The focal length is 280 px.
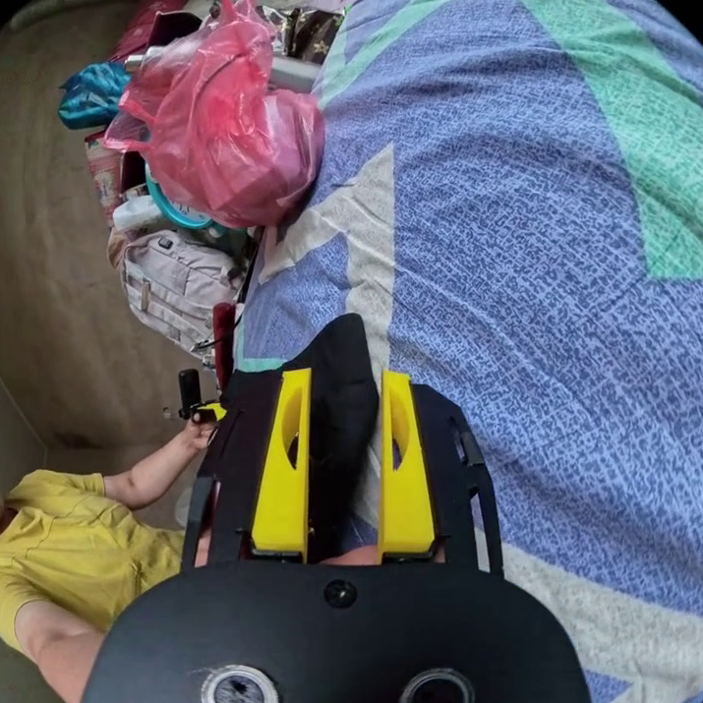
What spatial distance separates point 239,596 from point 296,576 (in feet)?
0.040

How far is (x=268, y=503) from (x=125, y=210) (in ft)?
3.601

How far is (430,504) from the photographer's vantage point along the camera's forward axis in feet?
0.214

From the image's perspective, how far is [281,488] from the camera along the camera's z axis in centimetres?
6.7

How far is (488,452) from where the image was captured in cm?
13.8

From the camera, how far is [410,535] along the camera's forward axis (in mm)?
58

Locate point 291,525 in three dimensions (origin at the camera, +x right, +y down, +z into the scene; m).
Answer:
(-0.014, 0.042, 0.058)

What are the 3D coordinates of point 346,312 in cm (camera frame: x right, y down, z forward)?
(-0.5, -4.0, 27.9)

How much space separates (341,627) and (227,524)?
3.8cm

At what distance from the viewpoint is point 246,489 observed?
0.066 meters

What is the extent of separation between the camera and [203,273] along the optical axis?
0.806 m

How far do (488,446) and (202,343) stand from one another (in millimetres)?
987

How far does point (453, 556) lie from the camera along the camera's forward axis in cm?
5.2

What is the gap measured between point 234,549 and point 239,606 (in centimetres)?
1.7

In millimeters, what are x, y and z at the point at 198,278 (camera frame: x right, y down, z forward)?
(-496, -246, 810)

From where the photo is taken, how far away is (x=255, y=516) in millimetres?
59

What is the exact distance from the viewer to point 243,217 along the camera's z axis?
393mm
